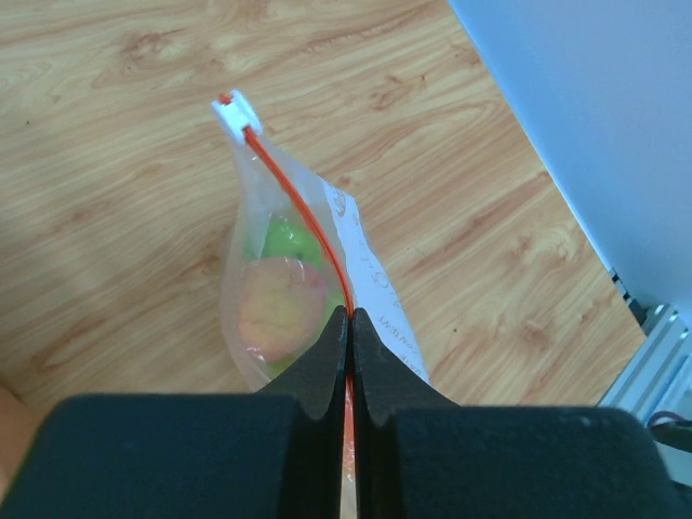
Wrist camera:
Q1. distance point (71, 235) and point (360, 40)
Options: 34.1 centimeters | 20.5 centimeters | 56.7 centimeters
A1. 34.1 centimeters

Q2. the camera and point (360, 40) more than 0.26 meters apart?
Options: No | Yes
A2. Yes

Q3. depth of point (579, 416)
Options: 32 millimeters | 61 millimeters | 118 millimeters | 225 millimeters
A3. 32 millimeters

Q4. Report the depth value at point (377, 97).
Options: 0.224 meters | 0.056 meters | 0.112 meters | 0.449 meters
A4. 0.449 meters

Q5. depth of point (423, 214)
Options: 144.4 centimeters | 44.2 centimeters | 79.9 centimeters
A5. 44.2 centimeters

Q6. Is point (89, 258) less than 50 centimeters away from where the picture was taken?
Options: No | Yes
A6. Yes

